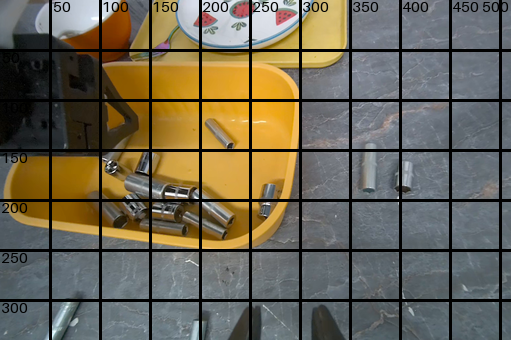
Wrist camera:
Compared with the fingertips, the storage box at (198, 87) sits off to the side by 94mm to the left.
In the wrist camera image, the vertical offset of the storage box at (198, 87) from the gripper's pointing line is 76mm up.
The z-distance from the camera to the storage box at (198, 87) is 233mm.
